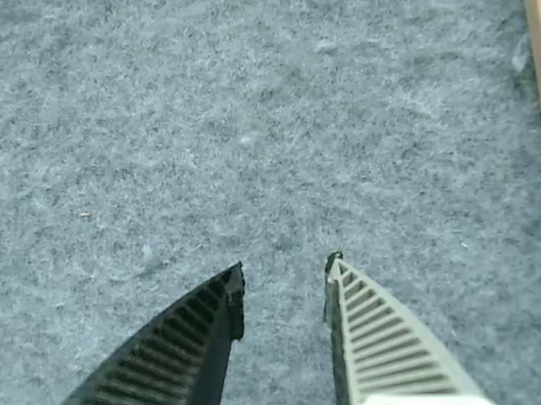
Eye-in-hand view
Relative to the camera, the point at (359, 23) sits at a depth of 146 mm.
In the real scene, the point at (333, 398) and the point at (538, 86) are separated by 108 mm, point to point.
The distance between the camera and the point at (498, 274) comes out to 132 mm.
